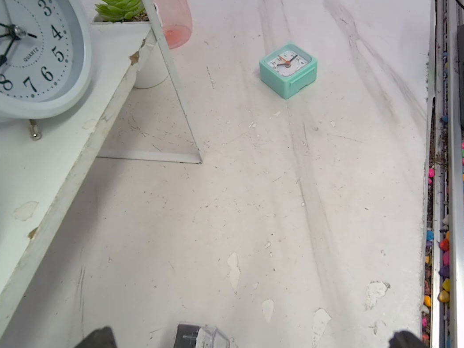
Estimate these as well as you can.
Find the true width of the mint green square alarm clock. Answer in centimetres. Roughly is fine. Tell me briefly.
It's about 7 cm across.
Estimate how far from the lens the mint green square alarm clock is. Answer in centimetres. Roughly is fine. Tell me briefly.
Depth: 41 cm.
